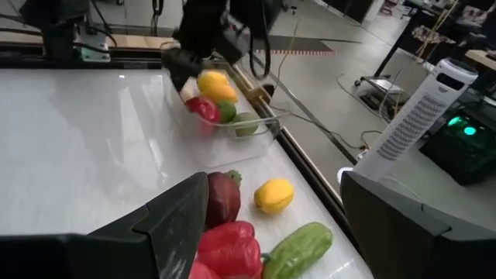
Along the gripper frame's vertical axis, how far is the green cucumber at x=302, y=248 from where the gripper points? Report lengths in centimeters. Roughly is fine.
19 centimeters down
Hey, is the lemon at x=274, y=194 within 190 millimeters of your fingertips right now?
no
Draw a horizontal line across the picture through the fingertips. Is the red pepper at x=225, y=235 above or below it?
below
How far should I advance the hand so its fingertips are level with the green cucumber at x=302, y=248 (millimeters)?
159 millimeters
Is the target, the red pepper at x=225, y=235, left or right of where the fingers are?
left
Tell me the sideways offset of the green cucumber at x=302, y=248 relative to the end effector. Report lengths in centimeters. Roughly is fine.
6 centimeters to the right
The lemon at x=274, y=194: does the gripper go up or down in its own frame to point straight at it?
down
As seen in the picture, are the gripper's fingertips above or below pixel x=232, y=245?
above
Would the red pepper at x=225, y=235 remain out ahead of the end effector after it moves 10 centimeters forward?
yes
